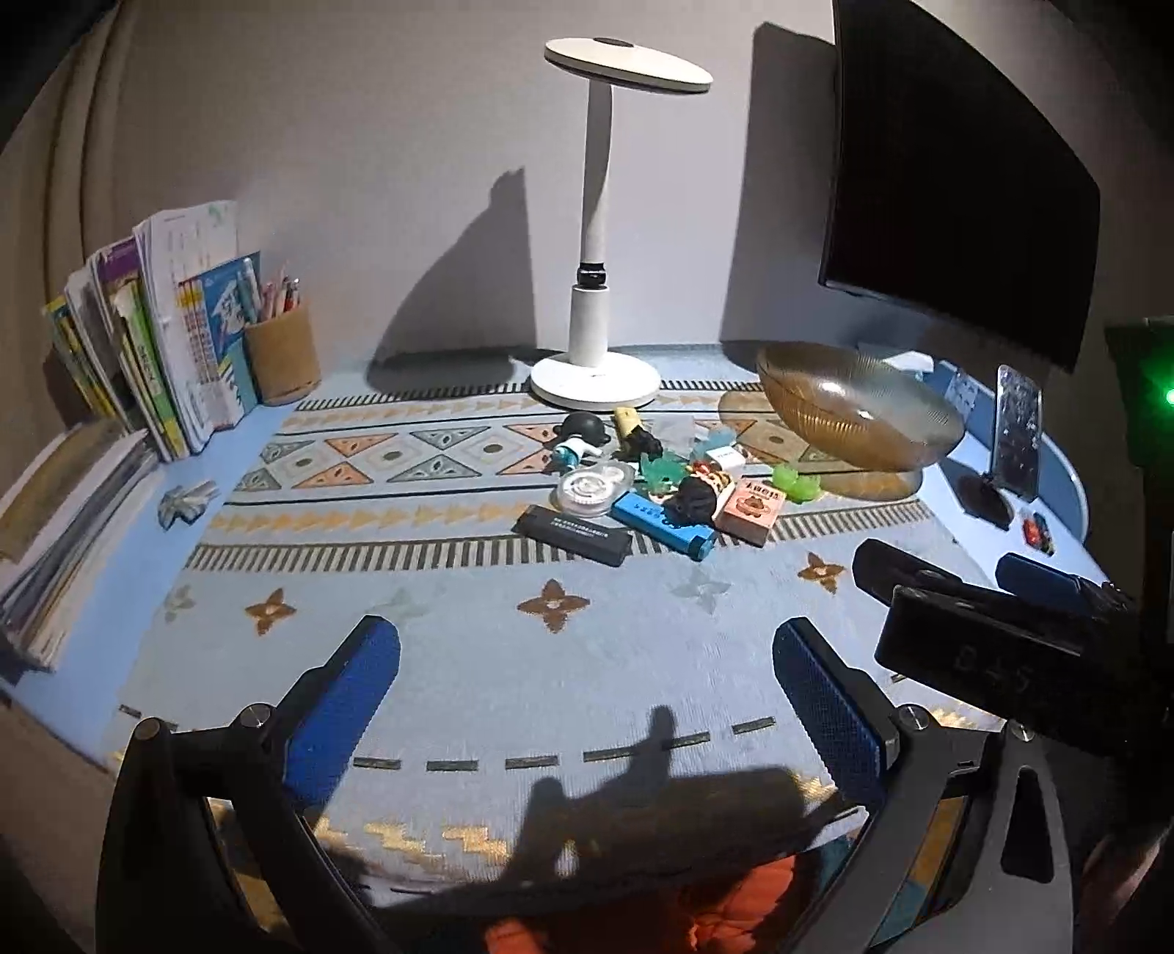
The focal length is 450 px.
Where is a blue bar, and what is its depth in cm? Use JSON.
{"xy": [663, 525], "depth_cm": 32.3}
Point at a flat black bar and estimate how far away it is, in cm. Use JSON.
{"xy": [574, 536], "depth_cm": 31.3}
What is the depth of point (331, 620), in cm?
25.2
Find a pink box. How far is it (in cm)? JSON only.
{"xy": [752, 505], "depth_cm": 33.2}
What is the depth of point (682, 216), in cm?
51.2
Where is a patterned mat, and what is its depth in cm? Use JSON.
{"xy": [470, 632], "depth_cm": 25.6}
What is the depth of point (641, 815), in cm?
17.1
